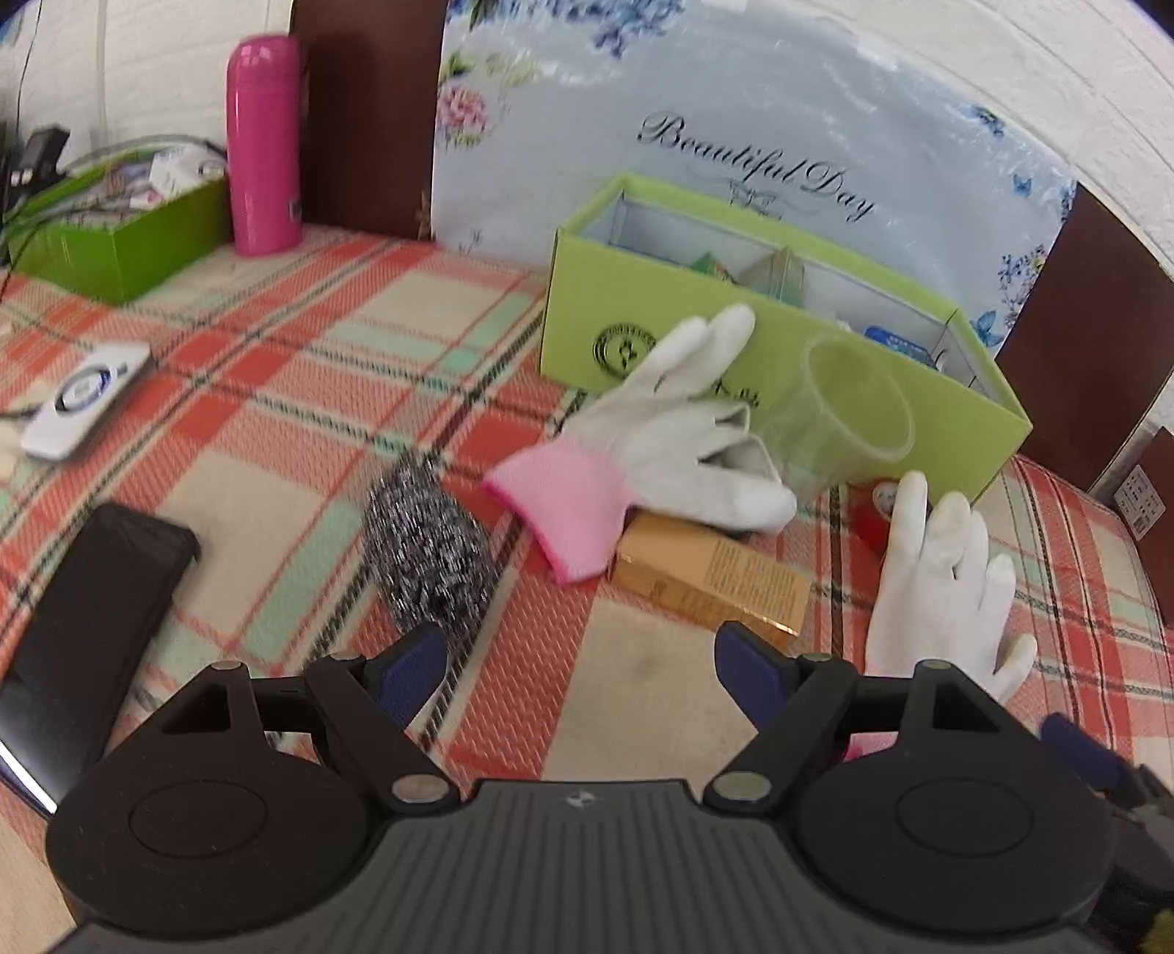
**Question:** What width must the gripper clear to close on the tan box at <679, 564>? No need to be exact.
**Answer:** 4 cm

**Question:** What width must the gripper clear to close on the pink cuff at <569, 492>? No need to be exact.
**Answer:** 5 cm

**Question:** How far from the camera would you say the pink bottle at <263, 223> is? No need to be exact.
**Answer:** 35 cm

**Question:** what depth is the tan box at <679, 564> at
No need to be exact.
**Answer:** 21 cm

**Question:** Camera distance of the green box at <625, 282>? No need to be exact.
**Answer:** 24 cm

